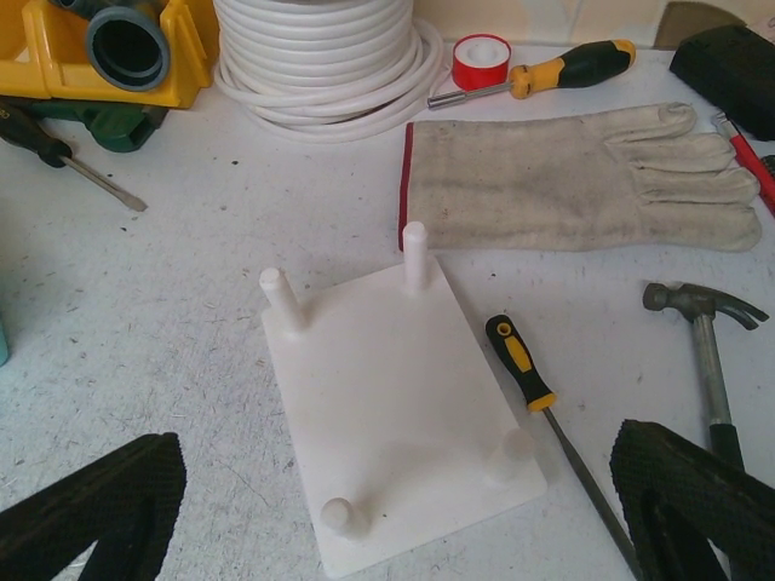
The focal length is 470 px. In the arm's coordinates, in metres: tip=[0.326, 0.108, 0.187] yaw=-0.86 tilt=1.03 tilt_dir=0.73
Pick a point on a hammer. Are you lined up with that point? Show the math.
Hammer: pixel (695, 301)
Going straight down, the gripper lands at: (401, 530)
Error right in the image ≈ 0.181 m
Error up in the image ≈ 0.125 m
Image right, in the arm's axes = (cos(yaw), sin(yaw)) = (cos(-0.86), sin(-0.86)) = (0.652, -0.758)
Image up, in the arm's axes = (-sin(yaw), cos(yaw)) = (0.758, 0.652)
Move = error right × image right + error up × image up = 0.181 × (0.652, -0.758) + 0.125 × (0.758, 0.652) = (0.213, -0.056) m
Target = tip + move = (0.326, 0.108) + (0.213, -0.056) = (0.539, 0.052) m
Length of the move = √(0.213² + (-0.056)²) = 0.220 m
Lined up (within 0.02 m)? 0.220 ≥ 0.02, so no
